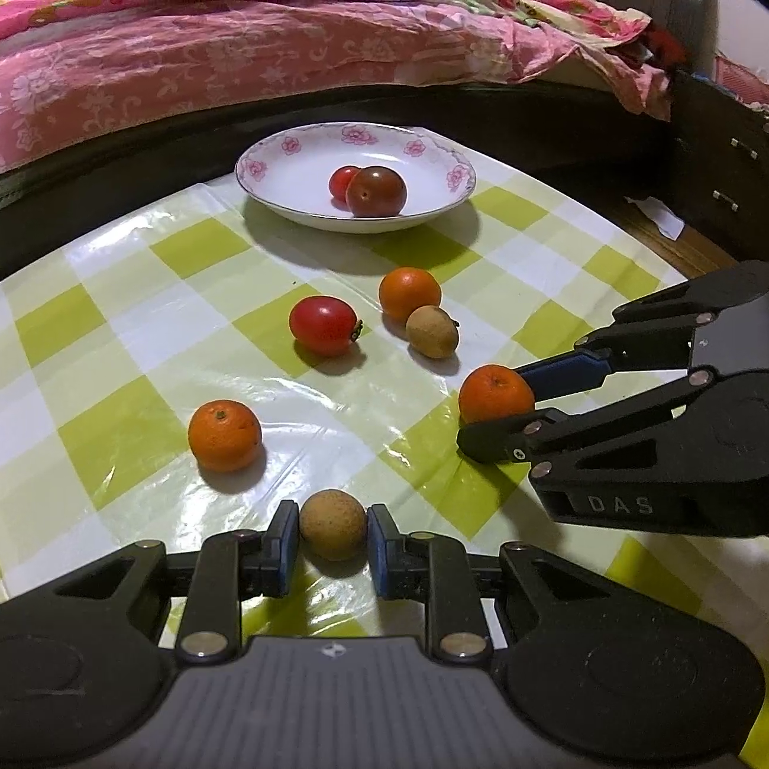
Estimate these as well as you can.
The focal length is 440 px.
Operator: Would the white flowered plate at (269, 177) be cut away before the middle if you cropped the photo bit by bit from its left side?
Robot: Yes.
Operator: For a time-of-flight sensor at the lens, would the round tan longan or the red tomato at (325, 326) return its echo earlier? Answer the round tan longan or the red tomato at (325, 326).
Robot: The round tan longan.
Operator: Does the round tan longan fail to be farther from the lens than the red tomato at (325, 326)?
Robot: Yes.
